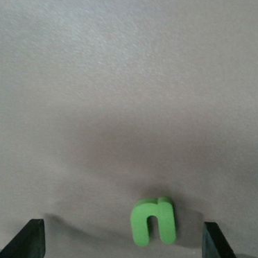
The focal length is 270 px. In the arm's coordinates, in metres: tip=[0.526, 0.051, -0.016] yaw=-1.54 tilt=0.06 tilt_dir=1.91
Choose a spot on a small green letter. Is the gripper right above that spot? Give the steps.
Small green letter: pixel (166, 223)
Going straight down, the gripper lands at: (124, 234)
Error right in the image ≈ 0.026 m
Error up in the image ≈ 0.016 m
Image right, in the arm's axes = (cos(yaw), sin(yaw)) = (cos(-1.54), sin(-1.54)) = (0.031, -1.000)
Image up, in the arm's axes = (-sin(yaw), cos(yaw)) = (1.000, 0.031)
Move = error right * image right + error up * image up = 0.026 * (0.031, -1.000) + 0.016 * (1.000, 0.031) = (0.017, -0.026) m
Target = tip + move = (0.526, 0.051) + (0.017, -0.026) = (0.543, 0.025) m
Length of the move = sqrt(0.017^2 + (-0.026)^2) = 0.031 m
Lined up (within 0.02 m)? 0.031 >= 0.02, so no
